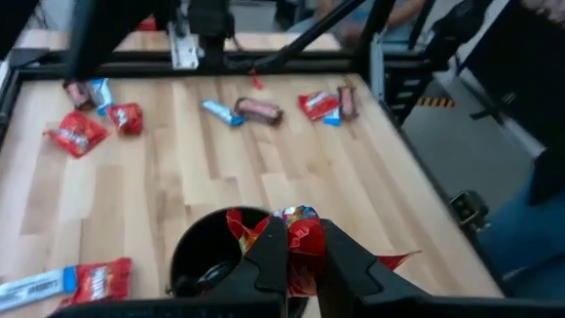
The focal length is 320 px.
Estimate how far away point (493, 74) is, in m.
2.342
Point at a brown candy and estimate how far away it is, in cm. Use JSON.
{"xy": [260, 111], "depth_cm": 62.2}
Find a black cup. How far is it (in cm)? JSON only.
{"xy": [207, 250], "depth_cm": 39.5}
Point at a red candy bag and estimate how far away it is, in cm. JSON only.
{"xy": [80, 133], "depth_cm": 52.8}
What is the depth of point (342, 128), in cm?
65.8
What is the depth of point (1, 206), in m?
0.442
